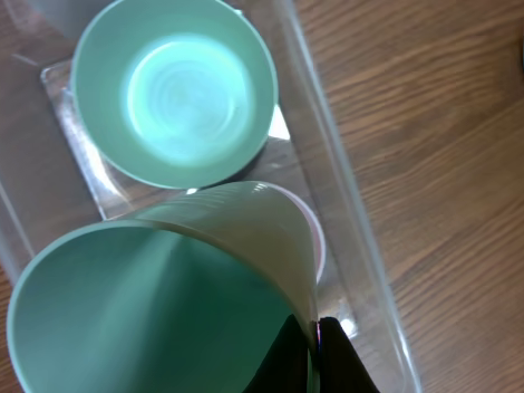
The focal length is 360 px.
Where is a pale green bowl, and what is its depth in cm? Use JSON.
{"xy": [175, 90], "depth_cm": 26.0}
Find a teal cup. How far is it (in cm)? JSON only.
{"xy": [155, 346], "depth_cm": 12.8}
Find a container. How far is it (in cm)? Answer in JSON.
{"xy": [44, 188], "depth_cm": 27.0}
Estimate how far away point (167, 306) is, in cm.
14.4
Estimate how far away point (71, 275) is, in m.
0.10
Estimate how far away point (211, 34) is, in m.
0.25
